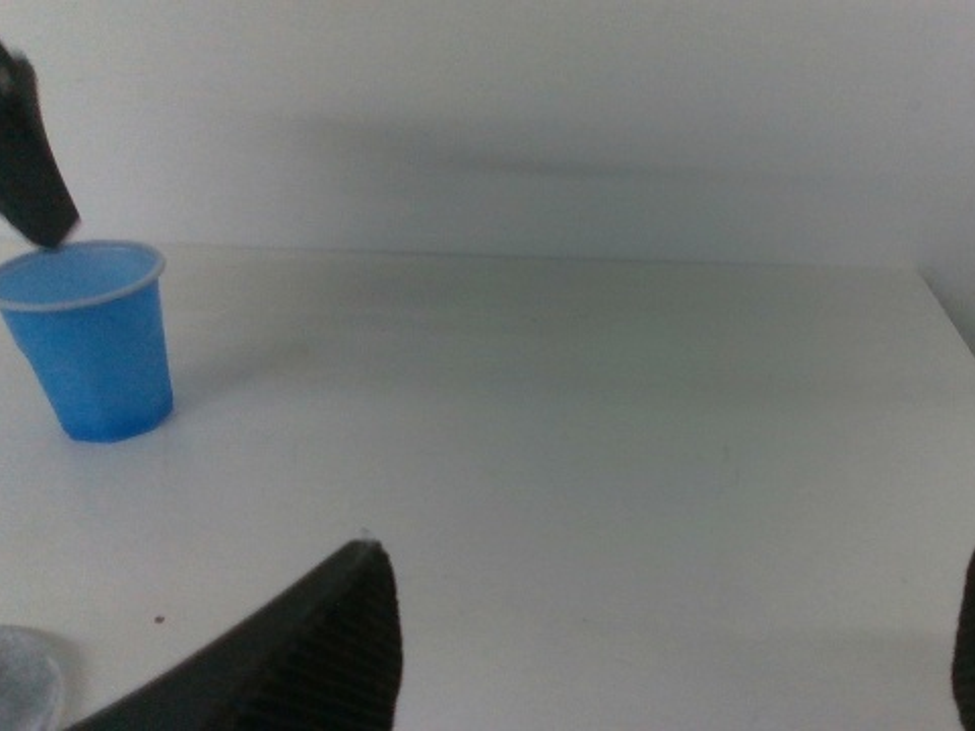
How far forward of the tool tip is the cup at (84, 334), along the tool axis? Round it.
Approx. 27 centimeters.
L/R offset to the cup at (84, 334) from the tips? Round it.
24 centimeters left to line up with the cup at (84, 334).
